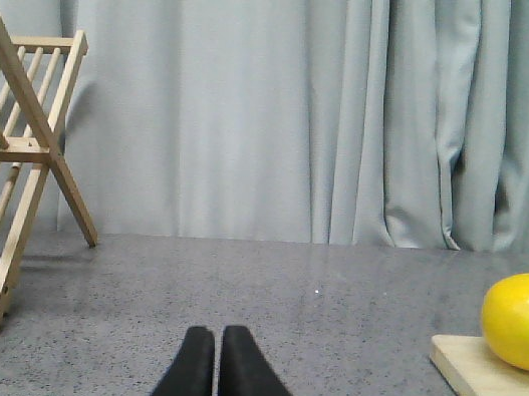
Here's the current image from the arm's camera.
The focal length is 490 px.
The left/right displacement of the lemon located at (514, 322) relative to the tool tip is nineteen centimetres to the right.
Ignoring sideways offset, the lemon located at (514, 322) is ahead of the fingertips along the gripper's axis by seventeen centimetres.
